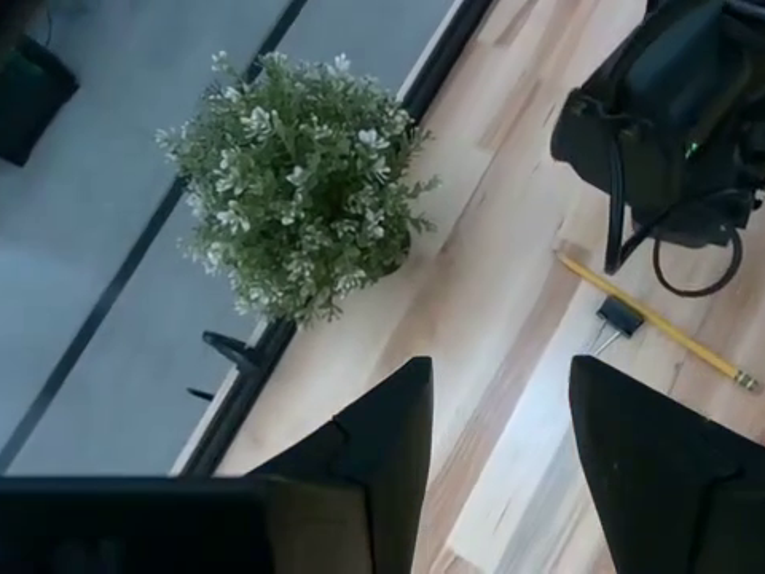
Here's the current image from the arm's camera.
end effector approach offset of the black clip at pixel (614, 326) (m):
0.283
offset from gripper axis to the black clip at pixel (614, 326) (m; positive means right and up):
[0.114, -0.111]
